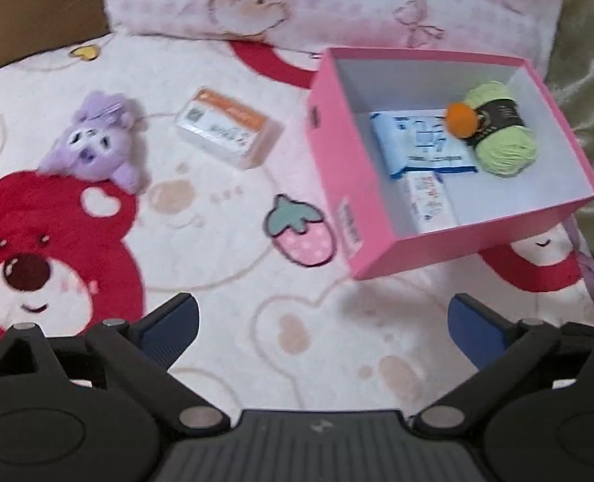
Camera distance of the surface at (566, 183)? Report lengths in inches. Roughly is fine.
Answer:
Around 16 inches
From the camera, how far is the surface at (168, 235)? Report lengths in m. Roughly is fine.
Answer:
Around 0.38 metres
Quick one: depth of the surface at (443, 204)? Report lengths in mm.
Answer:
Around 424 millimetres
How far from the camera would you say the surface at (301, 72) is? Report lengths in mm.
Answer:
Around 482 millimetres
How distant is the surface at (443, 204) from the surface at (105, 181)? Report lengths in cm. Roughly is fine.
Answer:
Around 35 centimetres
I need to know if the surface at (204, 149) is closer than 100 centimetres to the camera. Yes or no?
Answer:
Yes
